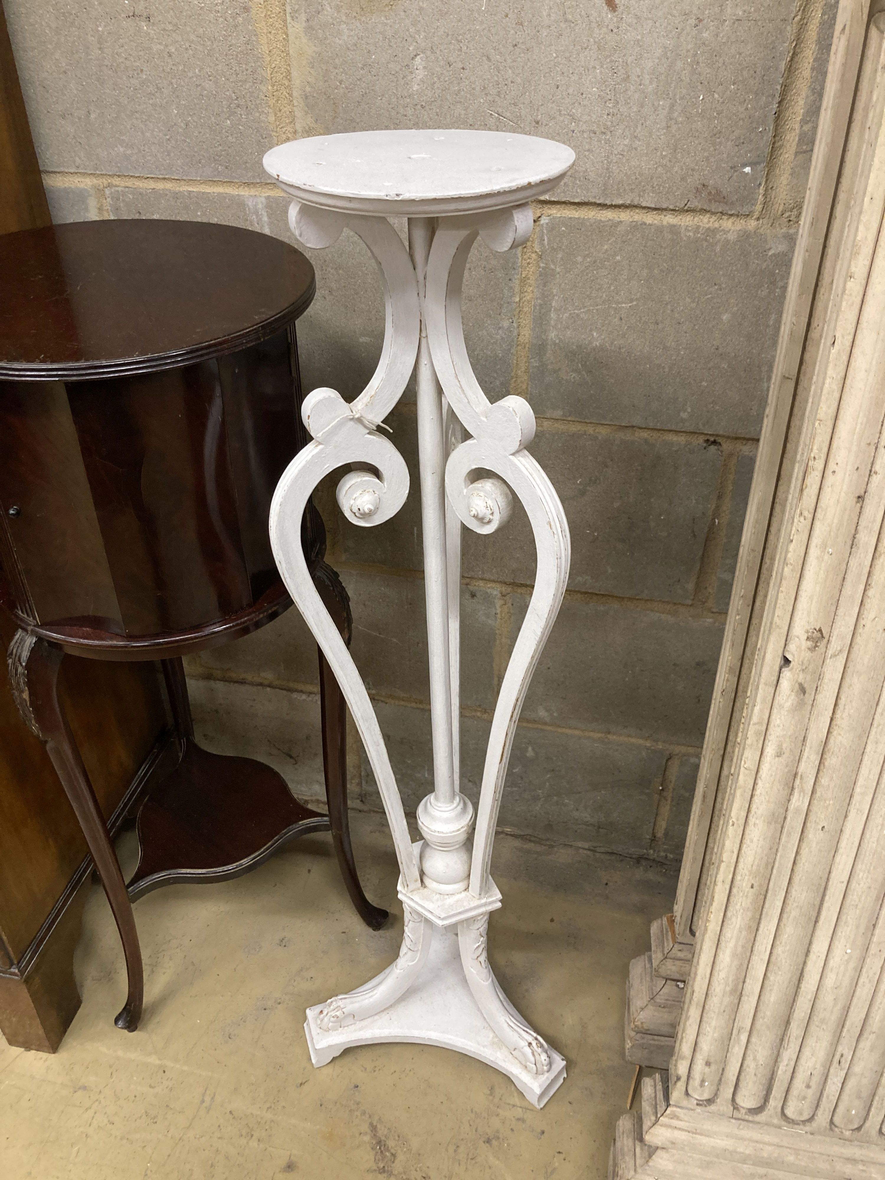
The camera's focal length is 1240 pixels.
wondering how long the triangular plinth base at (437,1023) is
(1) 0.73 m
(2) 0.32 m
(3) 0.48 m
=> 2
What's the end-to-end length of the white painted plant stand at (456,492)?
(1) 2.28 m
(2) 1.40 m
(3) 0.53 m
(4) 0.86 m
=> 4
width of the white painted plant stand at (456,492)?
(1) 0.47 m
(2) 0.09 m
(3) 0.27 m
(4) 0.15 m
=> 3
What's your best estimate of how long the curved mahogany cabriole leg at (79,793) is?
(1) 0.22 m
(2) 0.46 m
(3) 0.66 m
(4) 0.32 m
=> 2
